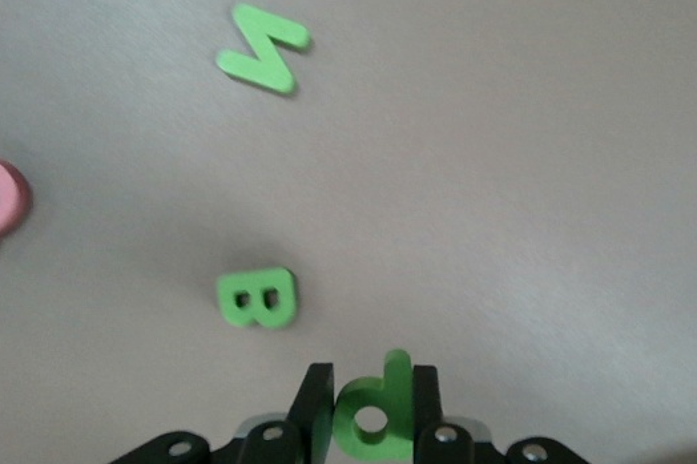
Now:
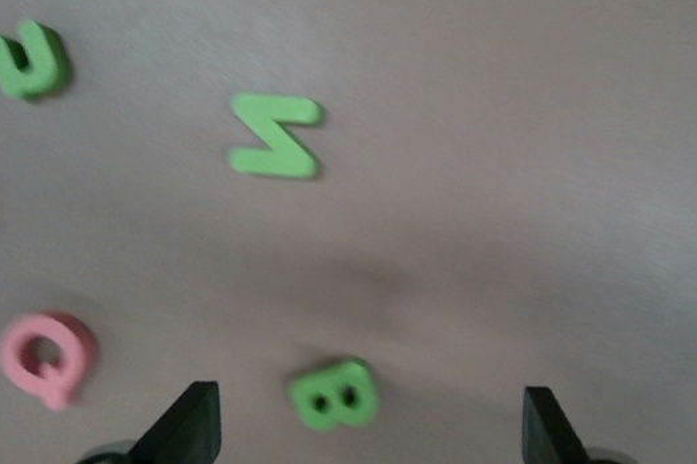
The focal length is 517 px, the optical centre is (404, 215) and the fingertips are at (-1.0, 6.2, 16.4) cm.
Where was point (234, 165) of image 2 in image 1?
[221, 64]
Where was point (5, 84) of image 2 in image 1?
out of view
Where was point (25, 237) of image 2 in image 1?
out of view
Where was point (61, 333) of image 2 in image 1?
[1, 179]
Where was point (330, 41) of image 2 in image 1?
out of view
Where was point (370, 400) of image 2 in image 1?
[289, 306]
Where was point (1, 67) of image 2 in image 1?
out of view
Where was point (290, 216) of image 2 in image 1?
[258, 123]
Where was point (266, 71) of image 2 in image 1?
out of view
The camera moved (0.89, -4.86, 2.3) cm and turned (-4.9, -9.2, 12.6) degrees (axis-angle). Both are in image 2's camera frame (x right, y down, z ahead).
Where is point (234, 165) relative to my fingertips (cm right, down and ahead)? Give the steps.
Match in image 1: (221, 64)
Lens distortion: small
Without the rotation = (221, 64) rotated by (4.9, 9.2, -12.6) degrees = (274, 58)
Shift in y = 58 - 165 = -107 px
Pixels from centre = 58 - 215 = -157 px
Depth = (focal length * move down - pixels from centre * move ahead) / shift = (517 * (-4.86) - (-157) * 2.3) / (-107) = (-2512.62 - (-361.1)) / (-107) = -2151.52 / (-107) = 20.1 cm
Right of the camera = (x - centre x) * depth / focal length = (234 - 404) * 20.1 / 517 = -6.6 cm
Down from the camera = (y - centre y) * depth / focal length = (165 - 215) * 20.1 / 517 = -1.9 cm
Offset = (right, down, depth) - fingertips = (-6.6, -1.9, 20.1) - (-1.0, 6.2, 16.4) = (-5.6, -8.1, 3.7) cm
Between the fingers? no
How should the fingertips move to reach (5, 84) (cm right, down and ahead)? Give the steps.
Match in image 1: out of view, so can't triangulate
Depth by eye ~ 19.1 cm
Right of the camera ~ -14.9 cm
Down from the camera ~ -4.9 cm
Offset = (right, down, depth) - fingertips = (-14.9, -4.9, 19.1) - (-1.0, 6.2, 16.4) = (-13.9, -11.1, 2.7) cm
Between the fingers? no
